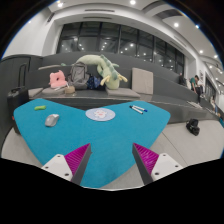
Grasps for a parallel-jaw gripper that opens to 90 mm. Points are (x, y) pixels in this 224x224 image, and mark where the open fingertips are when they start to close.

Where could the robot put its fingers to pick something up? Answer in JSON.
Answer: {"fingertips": [[43, 123], [57, 122]]}

